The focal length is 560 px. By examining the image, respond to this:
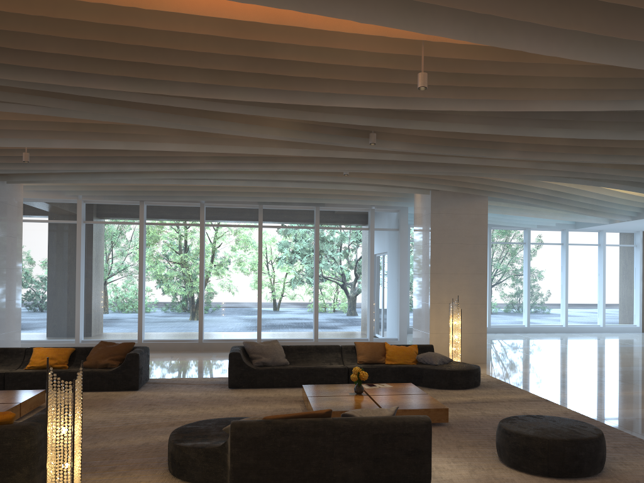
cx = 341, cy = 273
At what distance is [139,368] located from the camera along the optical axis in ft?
27.7

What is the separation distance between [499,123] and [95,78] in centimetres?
439

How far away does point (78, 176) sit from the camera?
10.2m

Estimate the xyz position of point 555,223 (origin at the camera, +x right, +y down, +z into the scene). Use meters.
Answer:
(7.20, -1.69, 18.75)

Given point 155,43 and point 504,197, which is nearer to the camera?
point 155,43

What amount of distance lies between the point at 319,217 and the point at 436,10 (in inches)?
384

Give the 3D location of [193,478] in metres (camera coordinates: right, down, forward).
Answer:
(-1.23, 1.70, 4.64)

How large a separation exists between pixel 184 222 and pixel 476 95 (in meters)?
9.30

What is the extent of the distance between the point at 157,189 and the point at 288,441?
9.34 m

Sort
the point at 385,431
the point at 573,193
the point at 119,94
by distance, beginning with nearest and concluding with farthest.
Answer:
the point at 385,431, the point at 119,94, the point at 573,193

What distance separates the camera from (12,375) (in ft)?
26.7

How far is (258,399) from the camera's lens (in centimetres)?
793

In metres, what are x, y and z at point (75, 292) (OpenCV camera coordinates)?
(-6.09, 0.42, 12.80)

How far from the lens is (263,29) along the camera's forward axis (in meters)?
4.91

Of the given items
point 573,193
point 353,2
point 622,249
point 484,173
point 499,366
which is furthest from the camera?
point 622,249

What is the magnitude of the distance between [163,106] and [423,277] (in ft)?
23.4

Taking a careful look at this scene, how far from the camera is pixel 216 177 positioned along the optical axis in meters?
9.92

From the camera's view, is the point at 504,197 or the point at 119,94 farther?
the point at 504,197

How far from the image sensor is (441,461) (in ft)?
17.5

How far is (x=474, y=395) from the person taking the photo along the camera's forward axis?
27.6 feet

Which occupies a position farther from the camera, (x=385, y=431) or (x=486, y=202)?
(x=486, y=202)

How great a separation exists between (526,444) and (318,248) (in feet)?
30.2

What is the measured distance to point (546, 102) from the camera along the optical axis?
5.76m
